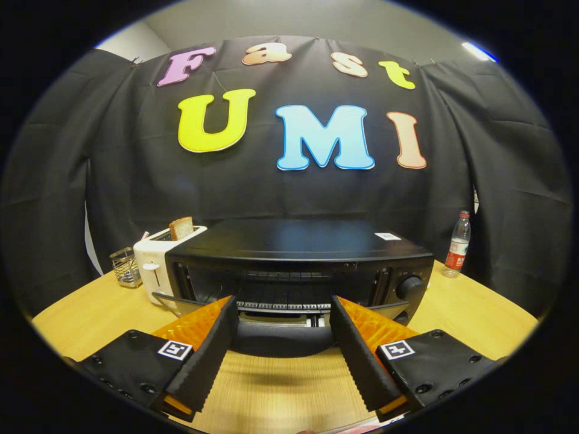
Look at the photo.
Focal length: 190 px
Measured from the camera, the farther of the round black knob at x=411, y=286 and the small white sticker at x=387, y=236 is the small white sticker.
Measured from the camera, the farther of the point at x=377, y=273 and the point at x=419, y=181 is the point at x=419, y=181.
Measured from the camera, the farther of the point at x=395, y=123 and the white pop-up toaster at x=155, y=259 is the point at x=395, y=123.
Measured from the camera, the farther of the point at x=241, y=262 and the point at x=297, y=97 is the point at x=297, y=97.
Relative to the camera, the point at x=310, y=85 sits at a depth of 23.1 inches.
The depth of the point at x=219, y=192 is 23.7 inches.
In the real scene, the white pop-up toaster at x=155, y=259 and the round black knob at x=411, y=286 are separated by 15.4 inches, point to point.
